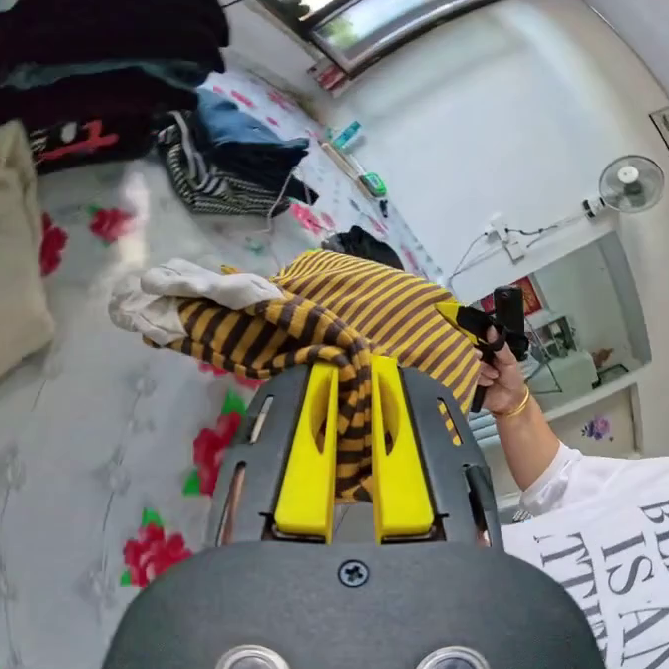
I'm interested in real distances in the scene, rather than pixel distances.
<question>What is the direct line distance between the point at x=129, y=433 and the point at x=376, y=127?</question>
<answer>95.1 inches.</answer>
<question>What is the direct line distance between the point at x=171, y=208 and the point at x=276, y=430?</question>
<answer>21.8 inches.</answer>
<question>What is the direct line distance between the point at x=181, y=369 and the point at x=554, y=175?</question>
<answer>90.2 inches.</answer>
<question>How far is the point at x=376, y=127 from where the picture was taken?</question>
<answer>72.9 inches.</answer>
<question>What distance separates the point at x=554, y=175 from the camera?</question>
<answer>54.2 inches.</answer>
